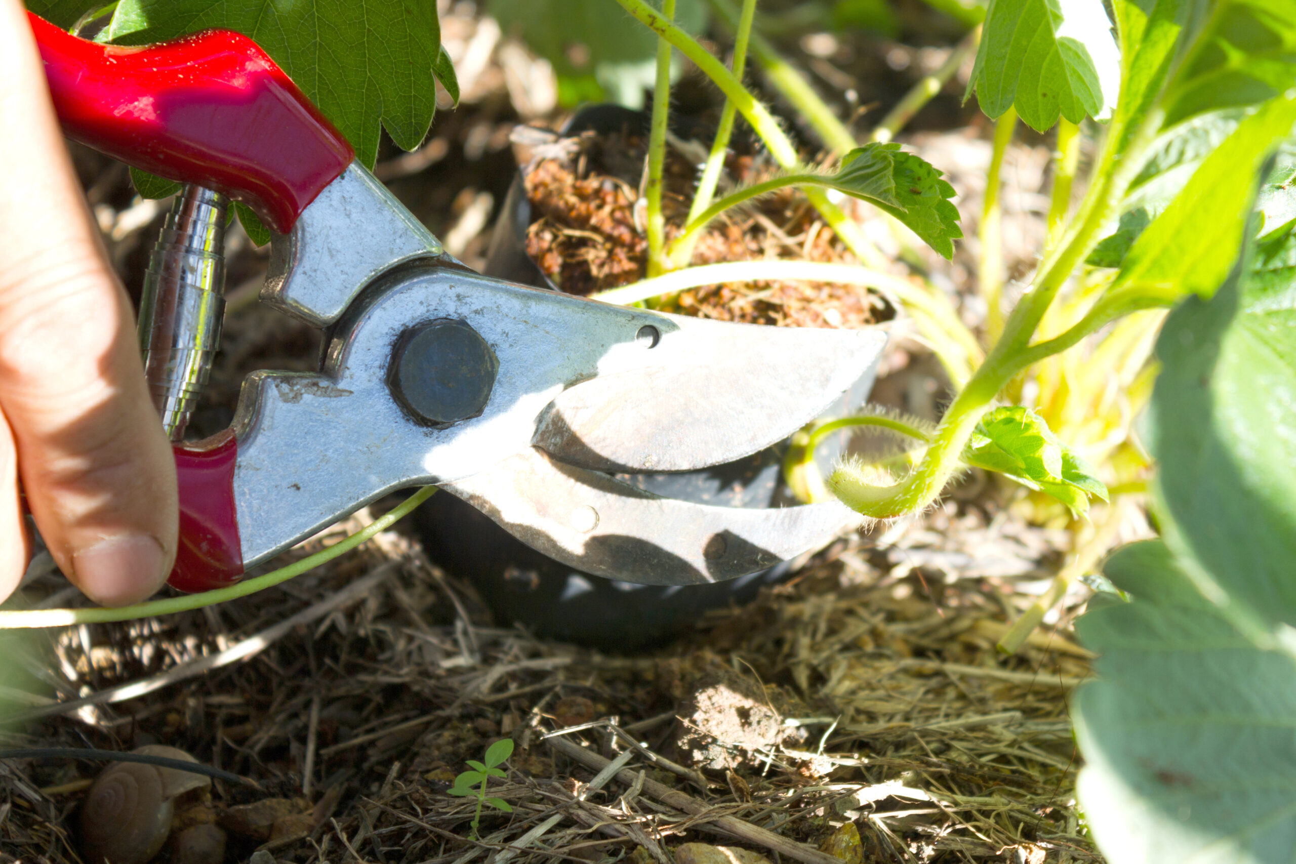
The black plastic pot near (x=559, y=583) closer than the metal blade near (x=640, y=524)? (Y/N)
N
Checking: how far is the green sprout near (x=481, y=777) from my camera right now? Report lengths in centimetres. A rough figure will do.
17 cm
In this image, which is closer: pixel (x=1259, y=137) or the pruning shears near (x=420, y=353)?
pixel (x=1259, y=137)
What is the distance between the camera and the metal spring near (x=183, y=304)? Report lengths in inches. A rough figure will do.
7 in
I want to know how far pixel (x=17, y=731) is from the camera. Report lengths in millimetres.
188 mm
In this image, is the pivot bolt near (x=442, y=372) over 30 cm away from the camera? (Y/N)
N
